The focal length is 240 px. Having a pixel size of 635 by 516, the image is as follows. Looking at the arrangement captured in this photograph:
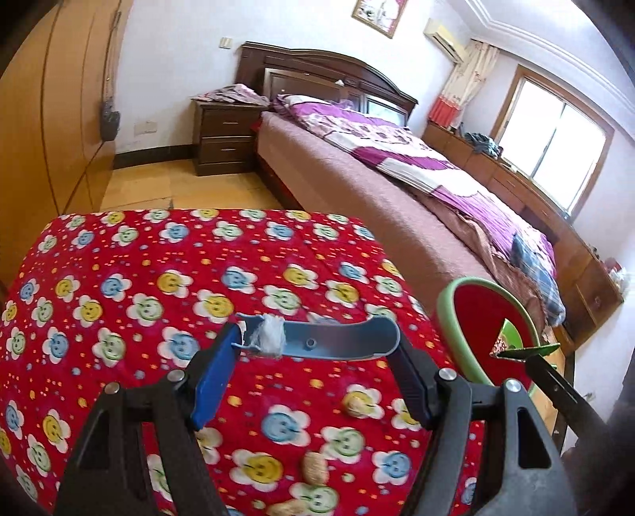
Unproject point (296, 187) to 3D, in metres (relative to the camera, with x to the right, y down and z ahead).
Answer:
(-0.093, -0.388, 1.218)

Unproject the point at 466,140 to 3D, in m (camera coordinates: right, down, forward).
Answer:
(1.936, -1.555, 2.381)

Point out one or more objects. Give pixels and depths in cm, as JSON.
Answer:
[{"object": "red smiley cloth", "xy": [159, 278], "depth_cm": 22.7}, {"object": "curved grey-blue plastic strip", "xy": [337, 341], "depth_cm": 10.8}]

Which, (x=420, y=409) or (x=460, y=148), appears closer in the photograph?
(x=420, y=409)

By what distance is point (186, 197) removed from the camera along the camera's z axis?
1.280 metres

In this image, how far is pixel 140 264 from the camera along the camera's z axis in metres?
0.230

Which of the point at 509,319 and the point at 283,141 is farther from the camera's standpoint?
the point at 283,141

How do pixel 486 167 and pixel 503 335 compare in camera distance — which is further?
pixel 486 167

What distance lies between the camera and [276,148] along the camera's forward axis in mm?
1308

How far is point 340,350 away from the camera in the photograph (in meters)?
0.107

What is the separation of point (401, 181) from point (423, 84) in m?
2.381

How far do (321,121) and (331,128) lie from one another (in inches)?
4.24

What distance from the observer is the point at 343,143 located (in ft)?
3.838

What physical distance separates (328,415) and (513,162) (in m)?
3.686

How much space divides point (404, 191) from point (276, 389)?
0.964 m

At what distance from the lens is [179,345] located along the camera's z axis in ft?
0.613

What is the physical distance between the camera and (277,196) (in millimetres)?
1453

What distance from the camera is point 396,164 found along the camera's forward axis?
100.9 cm
